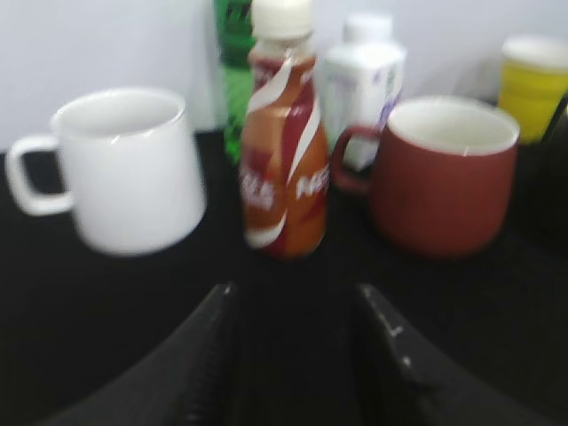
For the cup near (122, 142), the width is 12 centimeters.
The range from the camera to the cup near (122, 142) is 25 centimeters.
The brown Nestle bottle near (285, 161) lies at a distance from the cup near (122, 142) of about 9 centimeters.
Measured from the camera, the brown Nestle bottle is 25 centimeters away.
